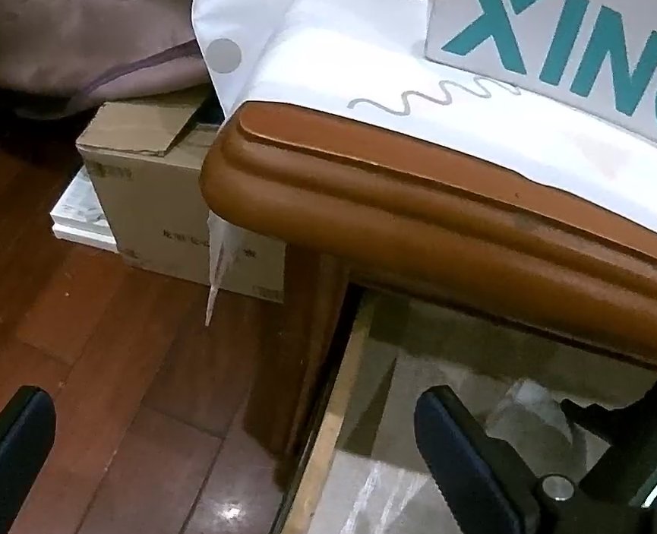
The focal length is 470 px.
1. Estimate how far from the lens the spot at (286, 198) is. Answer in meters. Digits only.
0.130
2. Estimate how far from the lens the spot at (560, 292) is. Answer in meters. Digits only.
0.126
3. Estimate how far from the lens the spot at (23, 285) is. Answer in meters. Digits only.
0.608
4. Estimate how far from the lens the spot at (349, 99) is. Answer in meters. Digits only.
0.135
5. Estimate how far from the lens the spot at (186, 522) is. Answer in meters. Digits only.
0.470
